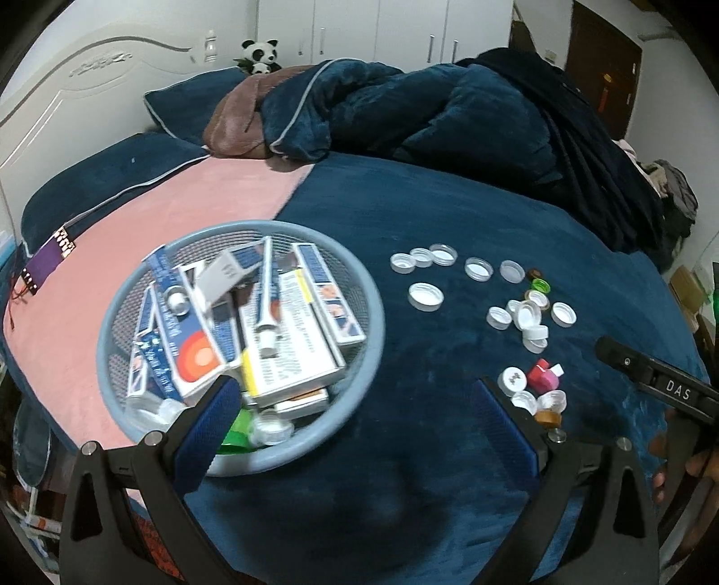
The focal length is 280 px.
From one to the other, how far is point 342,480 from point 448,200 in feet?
1.785

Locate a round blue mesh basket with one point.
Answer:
(359, 396)

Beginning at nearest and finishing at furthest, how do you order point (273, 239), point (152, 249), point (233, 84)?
1. point (273, 239)
2. point (152, 249)
3. point (233, 84)

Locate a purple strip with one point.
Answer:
(45, 261)

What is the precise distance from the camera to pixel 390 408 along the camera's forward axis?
23.2 centimetres

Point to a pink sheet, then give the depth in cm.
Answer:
(179, 216), 44.7 cm

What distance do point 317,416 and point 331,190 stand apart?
47.4 cm

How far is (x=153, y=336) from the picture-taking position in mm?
173

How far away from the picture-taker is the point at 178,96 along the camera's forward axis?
0.655 meters

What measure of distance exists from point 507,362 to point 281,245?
27.8 cm

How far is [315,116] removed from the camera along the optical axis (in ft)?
1.979

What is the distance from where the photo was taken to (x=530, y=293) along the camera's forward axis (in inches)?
13.37

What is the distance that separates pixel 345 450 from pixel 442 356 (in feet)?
0.449

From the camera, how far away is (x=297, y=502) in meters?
0.170

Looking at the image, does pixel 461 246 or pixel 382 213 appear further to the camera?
pixel 382 213

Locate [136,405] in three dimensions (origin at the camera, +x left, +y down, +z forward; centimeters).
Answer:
(17.0, 8.1, 14.9)

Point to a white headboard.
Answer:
(68, 90)

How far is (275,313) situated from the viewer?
18.2 centimetres

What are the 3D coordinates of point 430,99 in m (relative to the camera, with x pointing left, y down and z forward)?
(-0.189, -0.527, 0.572)

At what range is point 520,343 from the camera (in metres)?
0.286

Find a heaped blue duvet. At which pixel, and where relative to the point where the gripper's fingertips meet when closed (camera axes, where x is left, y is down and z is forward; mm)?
(404, 113), offset (-122, -528, 474)

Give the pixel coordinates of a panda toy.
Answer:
(260, 54)

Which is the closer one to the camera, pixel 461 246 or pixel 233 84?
pixel 461 246
